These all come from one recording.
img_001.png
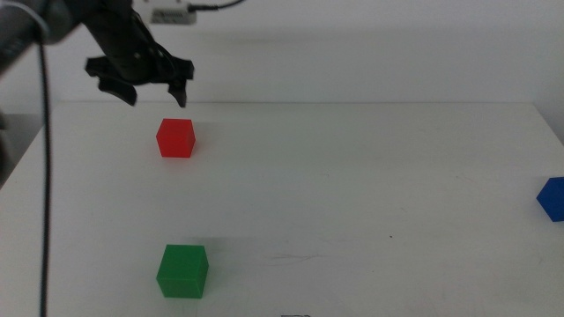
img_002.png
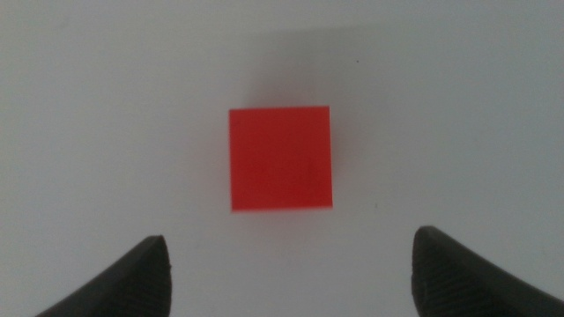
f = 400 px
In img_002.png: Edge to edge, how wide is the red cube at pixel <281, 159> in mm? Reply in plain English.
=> 49 millimeters wide.
